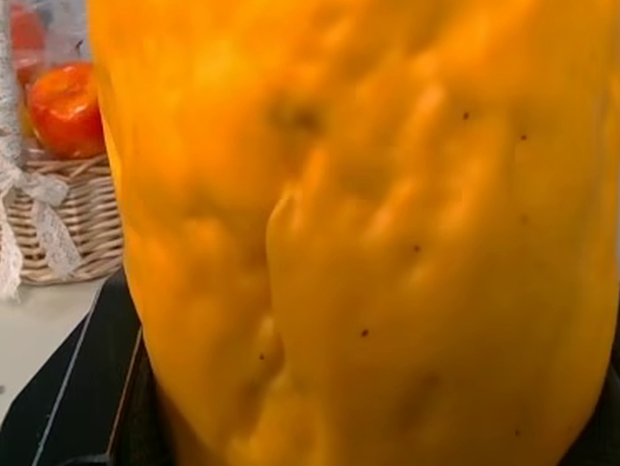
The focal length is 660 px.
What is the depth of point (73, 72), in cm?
50.6
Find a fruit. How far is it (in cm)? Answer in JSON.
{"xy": [358, 162], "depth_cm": 5.3}
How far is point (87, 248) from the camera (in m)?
0.510
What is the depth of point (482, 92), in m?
0.052
